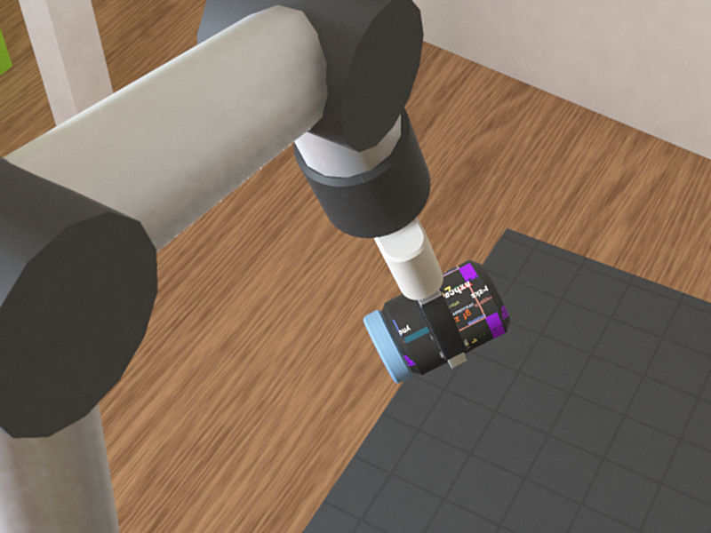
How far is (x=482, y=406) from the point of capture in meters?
1.101

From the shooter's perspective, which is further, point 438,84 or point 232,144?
point 438,84

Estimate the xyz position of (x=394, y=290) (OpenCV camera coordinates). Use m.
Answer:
(0.089, 0.054, 2.446)

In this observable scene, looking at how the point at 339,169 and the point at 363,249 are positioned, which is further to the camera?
the point at 363,249

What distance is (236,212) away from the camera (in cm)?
263.8

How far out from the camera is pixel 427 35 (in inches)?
121.77

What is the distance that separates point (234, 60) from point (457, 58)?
8.818ft

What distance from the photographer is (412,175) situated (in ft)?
1.939

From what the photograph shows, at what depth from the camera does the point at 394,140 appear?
1.862ft

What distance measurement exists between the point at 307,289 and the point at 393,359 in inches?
66.87

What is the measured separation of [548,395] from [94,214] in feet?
2.793

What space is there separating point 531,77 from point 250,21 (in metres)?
2.558

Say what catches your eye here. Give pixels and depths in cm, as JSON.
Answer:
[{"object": "jar", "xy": [411, 334], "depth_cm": 75.9}]

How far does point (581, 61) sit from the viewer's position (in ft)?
9.171

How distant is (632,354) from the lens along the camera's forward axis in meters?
1.141

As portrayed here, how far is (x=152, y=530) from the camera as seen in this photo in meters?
2.038

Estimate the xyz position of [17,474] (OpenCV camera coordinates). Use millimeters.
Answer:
(-117, 72, 368)

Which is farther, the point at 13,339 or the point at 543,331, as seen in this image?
the point at 543,331
